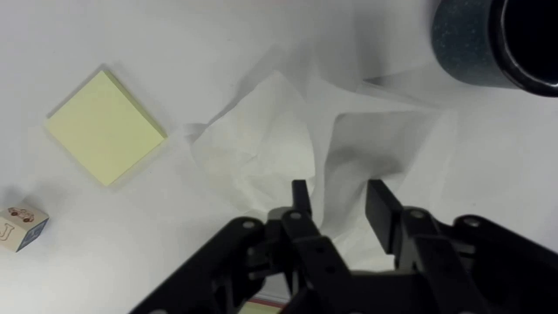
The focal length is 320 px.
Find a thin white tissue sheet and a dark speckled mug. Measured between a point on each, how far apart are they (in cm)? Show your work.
Thin white tissue sheet: at (253, 151), depth ≈ 30.1 cm
Dark speckled mug: at (495, 45), depth ≈ 19.6 cm
Offset in the image plane ≈ 16.9 cm
Depth offset = 30.1 - 19.6 = 10.5 cm
Distance = √(offset in the image plane² + depth offset²) = √(16.9² + 10.5²) = 19.9 cm
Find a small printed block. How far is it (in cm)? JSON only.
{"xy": [24, 219], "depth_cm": 30.9}
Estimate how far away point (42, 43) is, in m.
0.281
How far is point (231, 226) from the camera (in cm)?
11.8
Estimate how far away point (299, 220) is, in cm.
12.5
